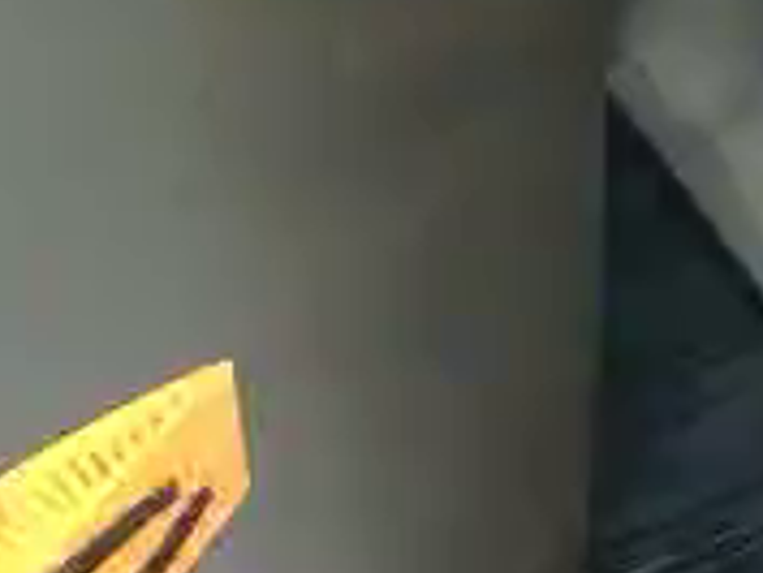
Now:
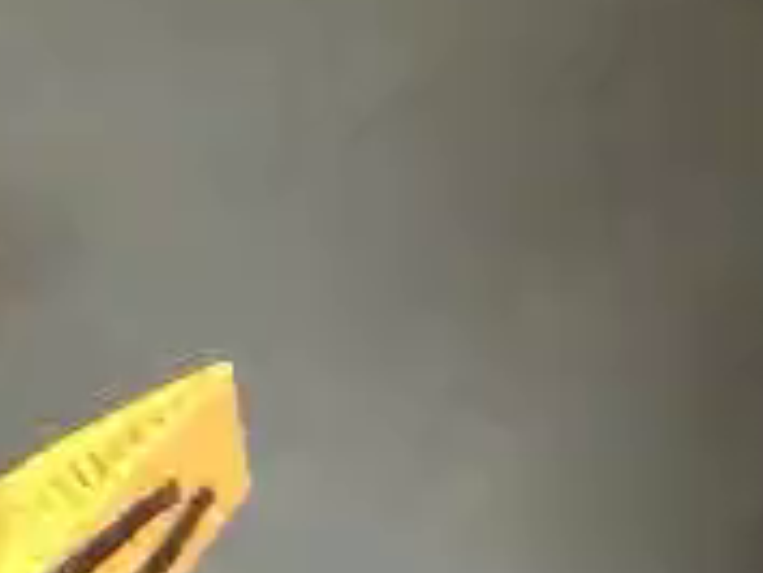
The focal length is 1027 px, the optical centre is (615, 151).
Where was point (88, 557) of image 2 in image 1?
on the gripper
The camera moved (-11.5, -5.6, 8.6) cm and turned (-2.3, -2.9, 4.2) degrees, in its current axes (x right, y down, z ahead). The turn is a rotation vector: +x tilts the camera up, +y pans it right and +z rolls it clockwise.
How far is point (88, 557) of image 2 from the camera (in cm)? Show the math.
Match in image 1: it moves with the camera, so can't triangulate
Depth by eye ≈ 13.7 cm
